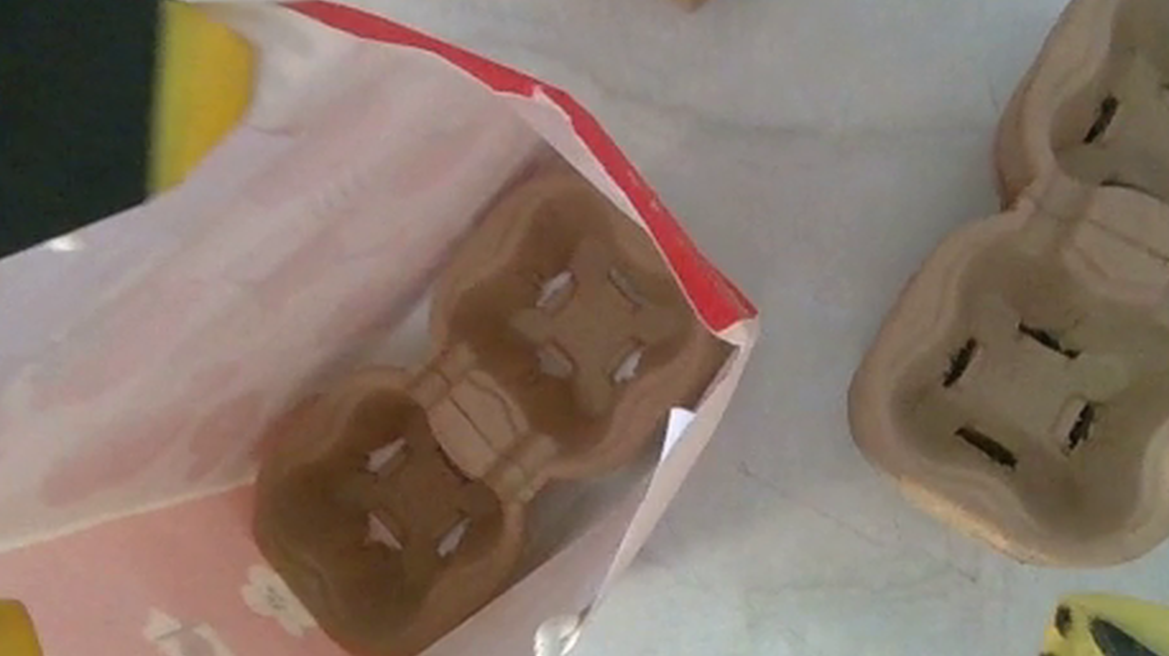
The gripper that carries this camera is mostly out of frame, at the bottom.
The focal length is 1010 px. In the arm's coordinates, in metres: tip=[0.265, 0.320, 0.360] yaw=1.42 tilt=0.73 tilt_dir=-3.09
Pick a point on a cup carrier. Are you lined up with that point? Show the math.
Cup carrier: at (470, 424)
Where the gripper would land, going straight down: (687, 559)
Offset right in the image: about -0.083 m
Offset up in the image: about 0.055 m
Image right, in the arm's axes = (cos(yaw), sin(yaw)) = (cos(1.42), sin(1.42)) = (0.150, 0.989)
Image up, in the arm's axes = (-sin(yaw), cos(yaw)) = (-0.989, 0.150)
Move = offset right * image right + offset up * image up = -0.083 * (0.150, 0.989) + 0.055 * (-0.989, 0.150) = (-0.067, -0.074) m
Target = tip + move = (0.265, 0.320) + (-0.067, -0.074) = (0.198, 0.246) m
Length of the move = sqrt((-0.067)^2 + (-0.074)^2) = 0.100 m
Lined up (within 0.02 m)? 0.100 >= 0.02, so no
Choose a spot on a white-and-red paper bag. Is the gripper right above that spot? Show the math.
White-and-red paper bag: at (103, 424)
Where the gripper would land, going straight down: (687, 559)
Offset right in the image: about -0.158 m
Offset up in the image: about 0.043 m
Image right, in the arm's axes = (cos(yaw), sin(yaw)) = (cos(1.42), sin(1.42)) = (0.150, 0.989)
Image up, in the arm's axes = (-sin(yaw), cos(yaw)) = (-0.989, 0.150)
Move = offset right * image right + offset up * image up = -0.158 * (0.150, 0.989) + 0.043 * (-0.989, 0.150) = (-0.066, -0.150) m
Target = tip + move = (0.265, 0.320) + (-0.066, -0.150) = (0.199, 0.170) m
Length of the move = sqrt((-0.066)^2 + (-0.150)^2) = 0.164 m
Lined up (within 0.02 m)? 0.164 >= 0.02, so no
